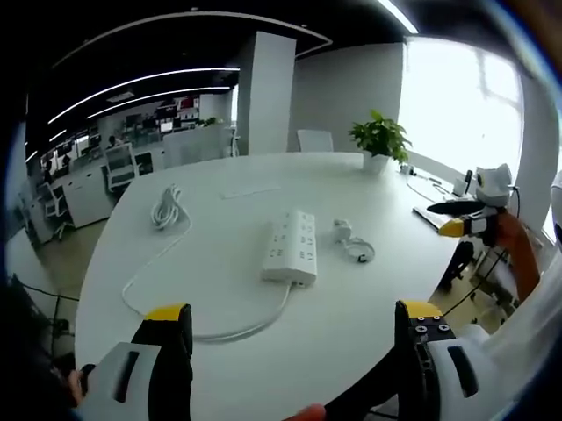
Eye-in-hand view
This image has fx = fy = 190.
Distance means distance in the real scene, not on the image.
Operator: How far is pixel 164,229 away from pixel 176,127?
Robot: In the real scene, pixel 164,229 and pixel 176,127 are separated by 4227 mm, point to point.
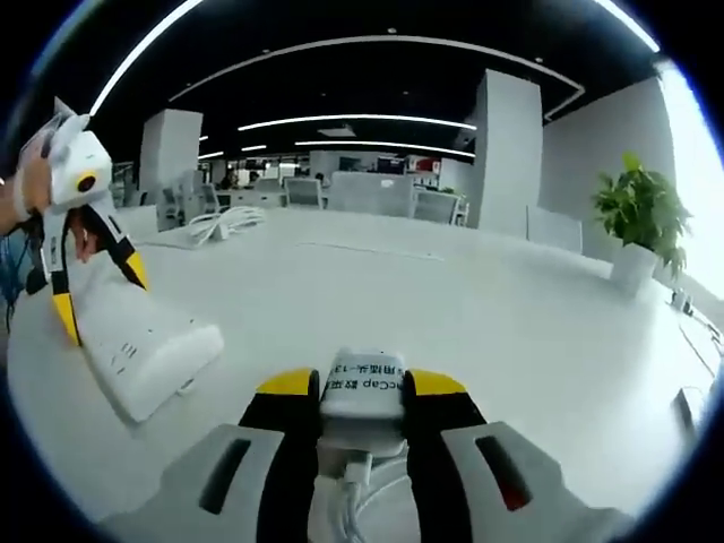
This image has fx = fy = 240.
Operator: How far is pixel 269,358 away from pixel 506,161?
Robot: In the real scene, pixel 269,358 and pixel 506,161 are separated by 2793 mm, point to point.
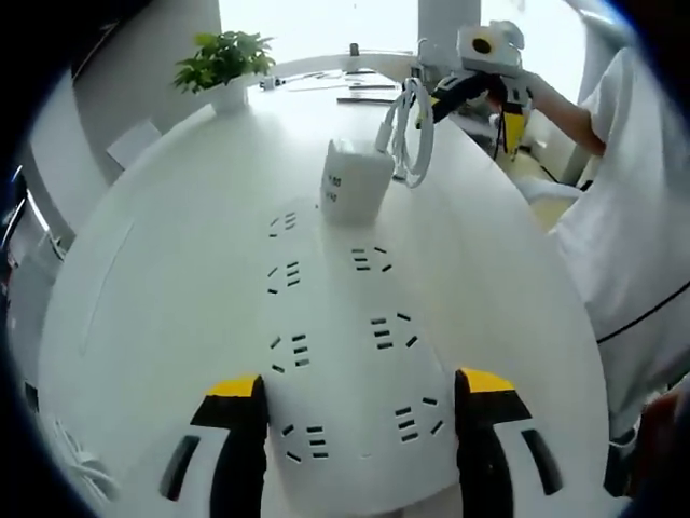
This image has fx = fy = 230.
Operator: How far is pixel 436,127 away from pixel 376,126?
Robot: In the real scene, pixel 436,127 and pixel 376,126 are separated by 105 mm, point to point.
